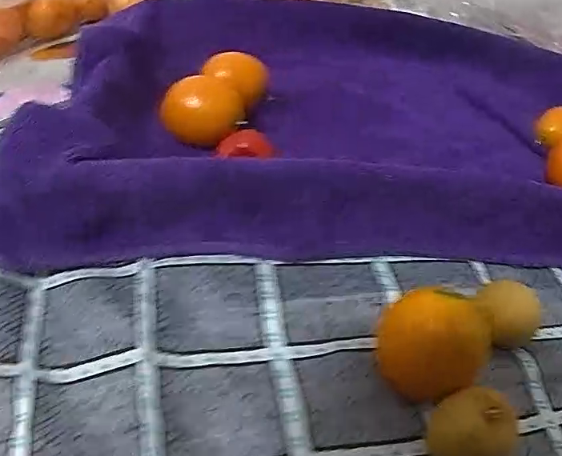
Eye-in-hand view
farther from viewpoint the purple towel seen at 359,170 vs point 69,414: The purple towel seen at 359,170
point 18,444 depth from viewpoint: 116 mm
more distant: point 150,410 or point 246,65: Point 246,65
